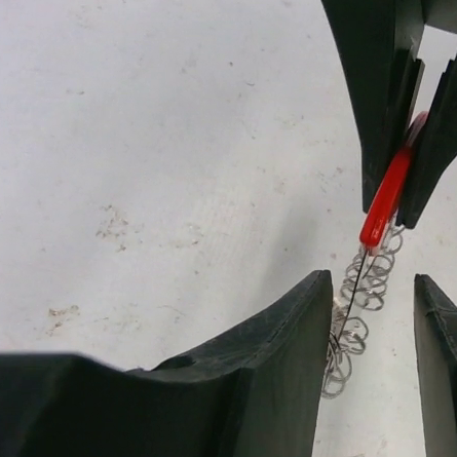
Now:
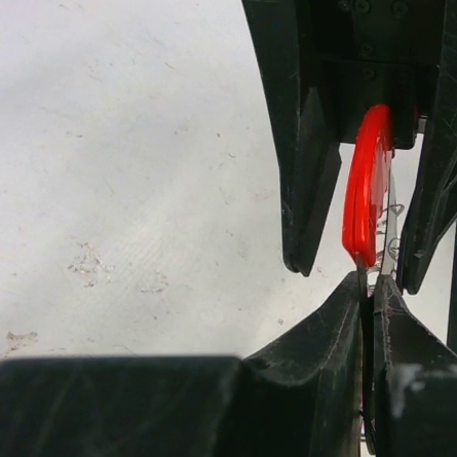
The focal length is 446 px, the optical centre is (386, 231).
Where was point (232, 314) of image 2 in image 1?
[279, 256]
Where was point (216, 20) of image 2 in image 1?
out of view
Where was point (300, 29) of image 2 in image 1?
moved
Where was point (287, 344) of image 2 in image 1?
on the gripper
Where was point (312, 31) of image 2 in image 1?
moved
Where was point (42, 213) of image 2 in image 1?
[58, 181]
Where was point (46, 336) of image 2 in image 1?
[87, 307]
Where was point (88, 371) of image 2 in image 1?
on the gripper
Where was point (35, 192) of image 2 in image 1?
[47, 161]
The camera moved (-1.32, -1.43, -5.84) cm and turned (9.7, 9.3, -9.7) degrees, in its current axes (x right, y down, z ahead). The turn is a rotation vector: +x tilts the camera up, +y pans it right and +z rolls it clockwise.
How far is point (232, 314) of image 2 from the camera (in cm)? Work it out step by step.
In image 1: (279, 256)
Lens distortion: small
Without the rotation = (279, 256) rotated by (-9.7, -9.3, 9.7) degrees = (186, 310)
Shift in x = 186 − 232 = -46 px
Pixels from centre = 186 − 386 = -200 px
Depth = (focal length × move right − pixels from centre × move ahead) / shift = (446 × (-1.32) − (-200) × (-5.84)) / (-46) = (-588.72 − 1168) / (-46) = -1756.72 / (-46) = 38.2 cm
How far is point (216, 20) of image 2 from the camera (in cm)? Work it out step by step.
In image 1: out of view, so can't triangulate
Depth ≈ 59.2 cm
